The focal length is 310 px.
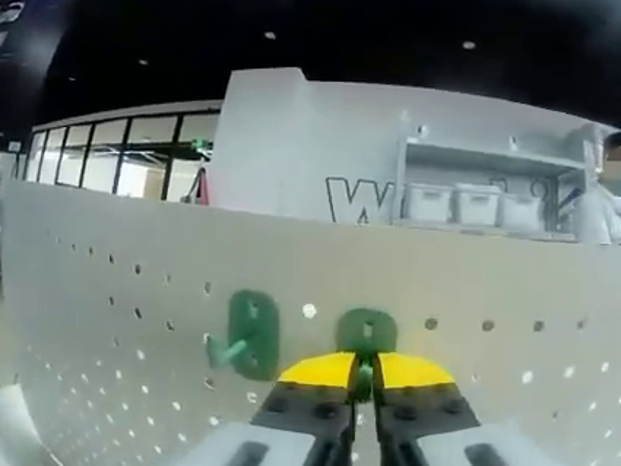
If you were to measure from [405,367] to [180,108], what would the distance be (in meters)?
4.26

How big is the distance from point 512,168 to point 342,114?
157.6 cm

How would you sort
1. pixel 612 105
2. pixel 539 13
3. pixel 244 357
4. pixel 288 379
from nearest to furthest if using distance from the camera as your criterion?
1. pixel 288 379
2. pixel 244 357
3. pixel 539 13
4. pixel 612 105

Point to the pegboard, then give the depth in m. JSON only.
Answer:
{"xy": [577, 345], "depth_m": 0.098}

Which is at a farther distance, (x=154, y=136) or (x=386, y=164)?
(x=154, y=136)

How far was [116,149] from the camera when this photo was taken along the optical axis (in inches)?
155.66

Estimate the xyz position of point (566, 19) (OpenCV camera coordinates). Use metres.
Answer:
(1.729, -1.488, 1.192)

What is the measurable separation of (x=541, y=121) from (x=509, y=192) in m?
0.83

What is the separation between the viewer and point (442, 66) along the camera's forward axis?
219.2 centimetres

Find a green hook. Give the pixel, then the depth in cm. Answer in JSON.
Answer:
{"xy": [367, 329], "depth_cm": 12.3}

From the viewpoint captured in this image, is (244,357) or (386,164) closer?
(244,357)

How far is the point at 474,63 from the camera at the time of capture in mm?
2034

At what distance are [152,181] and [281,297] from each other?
14.056ft

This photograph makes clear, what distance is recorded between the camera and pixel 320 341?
128 millimetres

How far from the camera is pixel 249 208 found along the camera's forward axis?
2.69m

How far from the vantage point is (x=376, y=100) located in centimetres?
259.9

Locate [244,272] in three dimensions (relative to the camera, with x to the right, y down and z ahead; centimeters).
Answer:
(-3.0, 1.8, 13.6)

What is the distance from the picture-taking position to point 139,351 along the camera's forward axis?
6.08 inches

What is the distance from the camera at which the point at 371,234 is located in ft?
0.41
